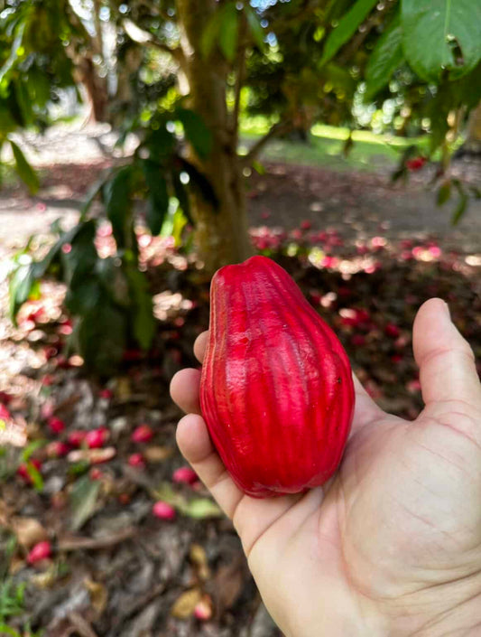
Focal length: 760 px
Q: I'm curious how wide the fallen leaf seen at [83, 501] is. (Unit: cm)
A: 5.7 centimeters.
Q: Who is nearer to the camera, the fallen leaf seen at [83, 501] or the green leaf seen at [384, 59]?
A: The green leaf.
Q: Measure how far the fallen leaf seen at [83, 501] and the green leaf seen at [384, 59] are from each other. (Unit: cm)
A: 109.9 centimeters.
